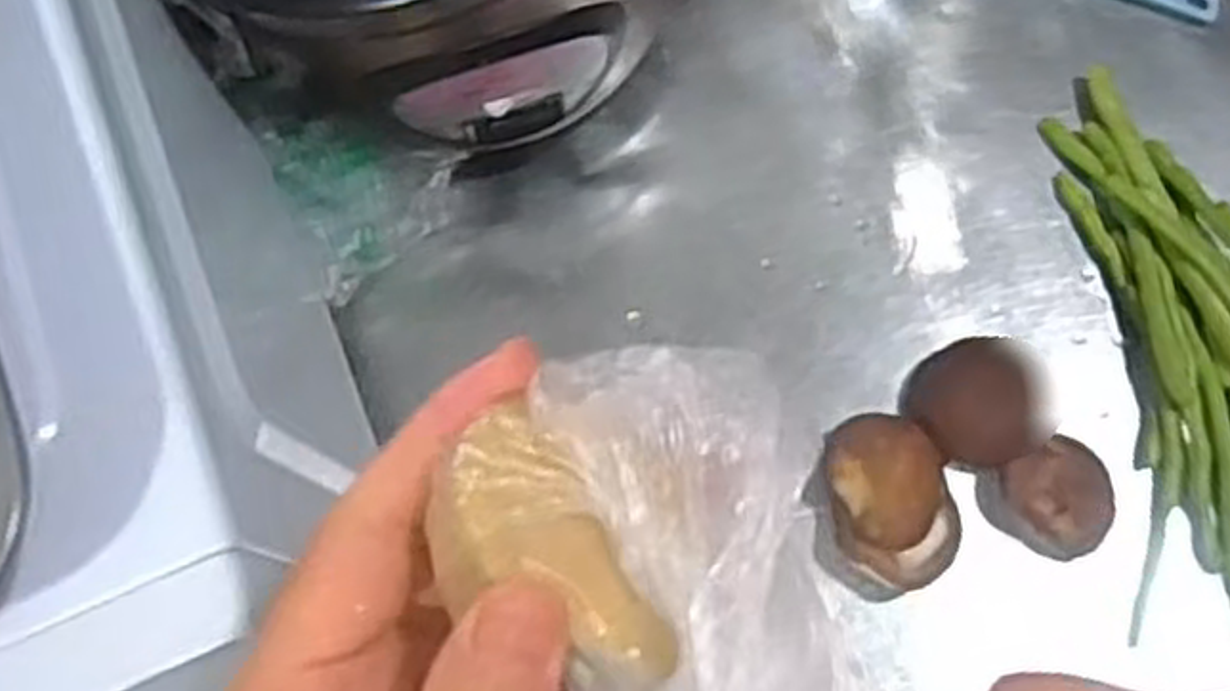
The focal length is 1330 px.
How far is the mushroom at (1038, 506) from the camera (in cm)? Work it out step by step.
Edge pixels: (991, 525), (1099, 458)
Physical span: about 5.9 cm
Span in the image = sqrt((1099 - 991)^2 + (525 - 458)^2) = 127 px
Distance from the camera = focal length * physical span / span in the image = 1330 * 5.9 / 127 = 61.8 cm
